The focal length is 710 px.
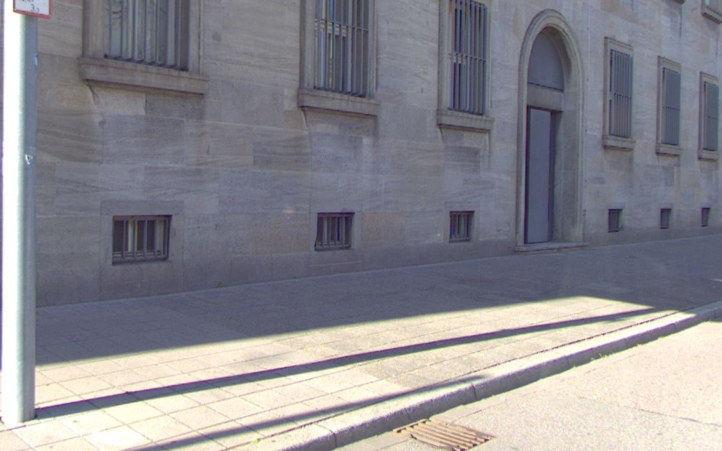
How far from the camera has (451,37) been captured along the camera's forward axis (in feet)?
41.1

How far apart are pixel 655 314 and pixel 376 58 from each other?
4.95 meters

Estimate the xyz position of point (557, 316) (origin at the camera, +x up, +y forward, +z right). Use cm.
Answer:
(-94, 837, 208)

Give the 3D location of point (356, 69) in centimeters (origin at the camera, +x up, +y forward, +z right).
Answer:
(225, 1072, -9)

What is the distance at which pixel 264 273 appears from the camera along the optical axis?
30.6ft

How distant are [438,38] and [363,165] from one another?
2872 millimetres

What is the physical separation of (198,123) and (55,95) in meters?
1.90

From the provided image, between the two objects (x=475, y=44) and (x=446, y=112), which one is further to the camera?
(x=475, y=44)

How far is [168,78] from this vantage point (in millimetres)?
7895

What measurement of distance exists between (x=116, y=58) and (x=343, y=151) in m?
3.80

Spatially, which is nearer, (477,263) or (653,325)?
(653,325)

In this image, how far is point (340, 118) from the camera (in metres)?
10.4

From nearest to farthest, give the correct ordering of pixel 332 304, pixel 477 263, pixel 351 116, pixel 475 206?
pixel 332 304
pixel 351 116
pixel 477 263
pixel 475 206

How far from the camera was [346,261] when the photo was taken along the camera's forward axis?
417 inches

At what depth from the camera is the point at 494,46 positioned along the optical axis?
535 inches

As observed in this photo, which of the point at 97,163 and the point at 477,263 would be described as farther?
the point at 477,263

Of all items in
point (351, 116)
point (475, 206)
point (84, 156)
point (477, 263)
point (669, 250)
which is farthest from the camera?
point (669, 250)

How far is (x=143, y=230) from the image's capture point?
8.09m

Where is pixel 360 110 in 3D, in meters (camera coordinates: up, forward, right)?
(1.64, 10.68, -0.03)

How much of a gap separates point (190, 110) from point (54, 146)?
6.05 feet

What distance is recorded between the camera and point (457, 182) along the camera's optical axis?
12.9 metres

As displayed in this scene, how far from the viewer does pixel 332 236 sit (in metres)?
10.7

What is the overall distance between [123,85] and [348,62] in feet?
12.5
